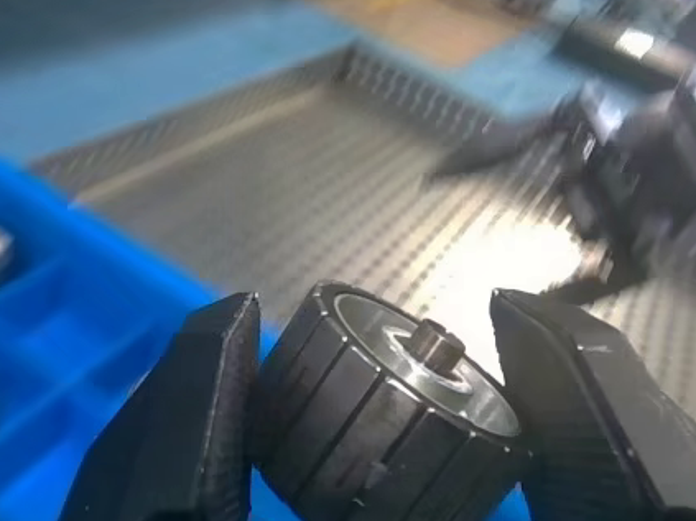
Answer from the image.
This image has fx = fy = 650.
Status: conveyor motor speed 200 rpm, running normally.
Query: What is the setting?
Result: It looks like a work area with a perforated metal tray on a light blue surface.
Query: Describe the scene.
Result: Two dark gripper fingers hold a cylindrical part in the foreground. Behind it are a bright blue divided bin on the left and a shiny perforated metal tray. Another dark gripper-like device is blurred on the right.
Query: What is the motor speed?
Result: 200 rpm
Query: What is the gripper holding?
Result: It is holding a dark, ribbed cylindrical part with a metal end and a short central shaft.
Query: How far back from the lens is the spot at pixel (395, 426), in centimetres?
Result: about 7.9 cm
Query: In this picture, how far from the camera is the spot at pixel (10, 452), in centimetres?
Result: about 22.5 cm
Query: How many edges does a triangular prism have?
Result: Nine edges
